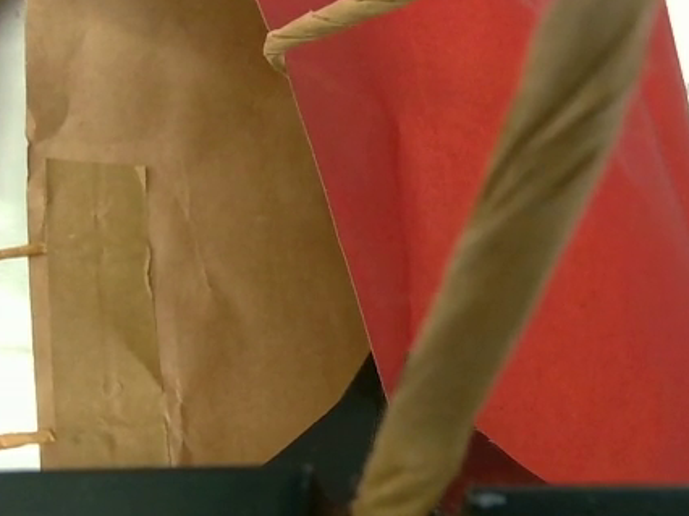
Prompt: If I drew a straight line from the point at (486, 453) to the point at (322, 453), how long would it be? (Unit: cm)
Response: The distance is about 2.3 cm.

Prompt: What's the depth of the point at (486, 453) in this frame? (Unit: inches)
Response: Somewhere near 3.4 in.

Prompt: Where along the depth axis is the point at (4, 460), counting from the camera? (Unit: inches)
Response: The depth is 13.8 in.

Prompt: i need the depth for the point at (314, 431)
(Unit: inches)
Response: 3.9 in.

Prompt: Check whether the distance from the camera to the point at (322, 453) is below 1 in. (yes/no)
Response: No

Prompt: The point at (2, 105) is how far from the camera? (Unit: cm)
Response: About 38.6 cm from the camera.

